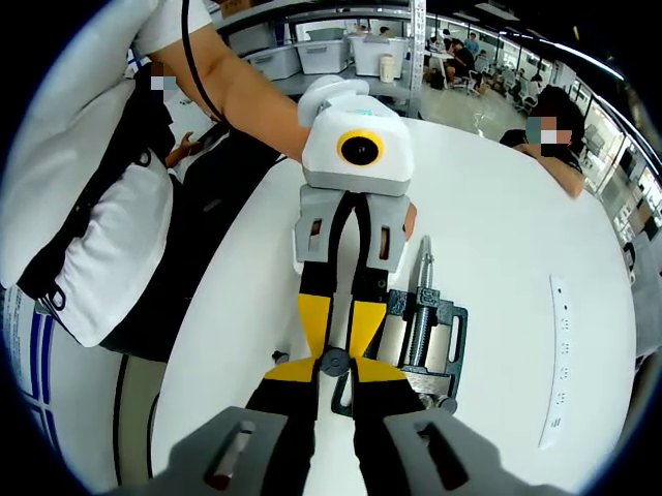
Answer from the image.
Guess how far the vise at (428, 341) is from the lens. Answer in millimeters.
approximately 203 millimeters
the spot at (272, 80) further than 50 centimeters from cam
yes
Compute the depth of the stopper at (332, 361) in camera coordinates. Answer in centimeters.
approximately 11.9 centimeters
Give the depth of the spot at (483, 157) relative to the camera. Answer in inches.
approximately 15.8 inches
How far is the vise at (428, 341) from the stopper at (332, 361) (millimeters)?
approximately 134 millimeters
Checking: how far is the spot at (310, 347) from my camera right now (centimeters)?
approximately 12.4 centimeters
